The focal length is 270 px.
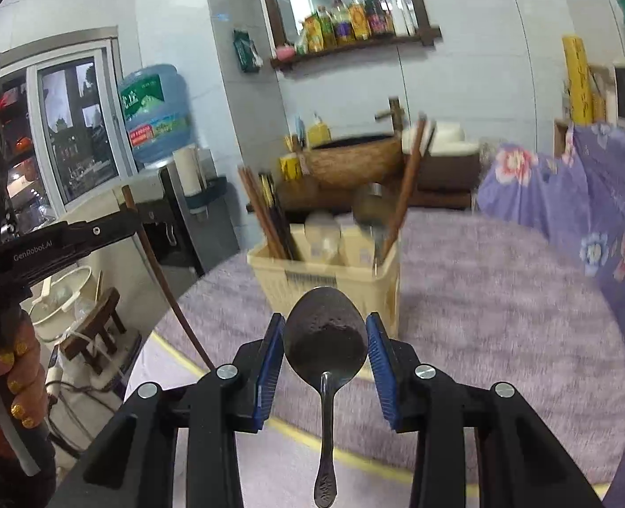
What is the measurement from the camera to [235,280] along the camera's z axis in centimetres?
54.2

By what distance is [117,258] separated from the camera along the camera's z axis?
3.161 ft

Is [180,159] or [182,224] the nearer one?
[180,159]

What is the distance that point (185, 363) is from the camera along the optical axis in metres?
0.363

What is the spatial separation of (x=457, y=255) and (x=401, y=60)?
941 millimetres

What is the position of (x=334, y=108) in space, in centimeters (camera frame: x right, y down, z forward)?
(9.5, -66.9, 112.6)

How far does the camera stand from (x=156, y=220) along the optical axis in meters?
0.960

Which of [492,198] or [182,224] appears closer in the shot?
[492,198]

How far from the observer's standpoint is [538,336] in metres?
0.244

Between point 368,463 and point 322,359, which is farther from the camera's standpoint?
point 368,463

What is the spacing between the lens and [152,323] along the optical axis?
111.5cm

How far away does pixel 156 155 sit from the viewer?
34.86 inches

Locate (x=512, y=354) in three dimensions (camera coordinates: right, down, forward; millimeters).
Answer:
(234, 120, 243)

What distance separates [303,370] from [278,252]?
20.1cm

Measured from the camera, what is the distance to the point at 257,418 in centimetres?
6.7

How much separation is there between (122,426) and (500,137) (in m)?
1.317

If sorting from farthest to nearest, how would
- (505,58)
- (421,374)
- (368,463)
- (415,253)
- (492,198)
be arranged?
1. (505,58)
2. (492,198)
3. (415,253)
4. (368,463)
5. (421,374)

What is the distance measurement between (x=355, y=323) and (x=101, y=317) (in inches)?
27.22

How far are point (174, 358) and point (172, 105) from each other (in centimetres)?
92.1

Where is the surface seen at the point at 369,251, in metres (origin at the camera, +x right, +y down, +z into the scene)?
(0.058, -0.003, 0.274)

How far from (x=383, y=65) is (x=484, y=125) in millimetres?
503

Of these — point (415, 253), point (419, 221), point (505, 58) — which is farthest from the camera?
point (505, 58)

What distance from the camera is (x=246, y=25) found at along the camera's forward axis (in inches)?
34.19
